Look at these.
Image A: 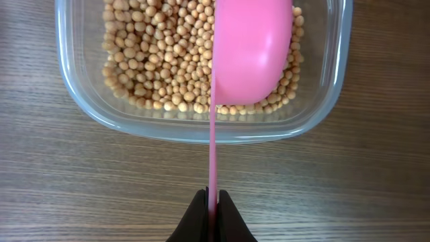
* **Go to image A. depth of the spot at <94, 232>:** 0.199 metres
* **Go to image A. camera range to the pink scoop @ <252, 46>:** 0.092 metres
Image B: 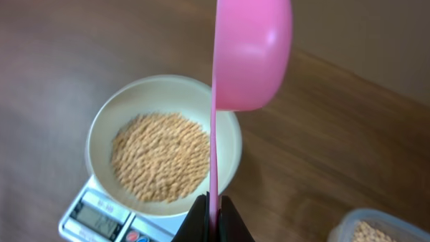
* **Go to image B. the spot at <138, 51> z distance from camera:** 0.438 metres
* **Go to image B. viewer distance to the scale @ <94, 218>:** 0.292 metres
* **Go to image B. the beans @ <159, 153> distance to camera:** 0.299 metres
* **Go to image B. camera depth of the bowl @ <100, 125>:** 0.270 metres
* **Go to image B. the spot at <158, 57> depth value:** 0.439 metres
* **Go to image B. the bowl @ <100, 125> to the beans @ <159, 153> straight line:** 0.078 metres
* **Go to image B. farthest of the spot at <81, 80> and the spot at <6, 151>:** The spot at <81, 80>
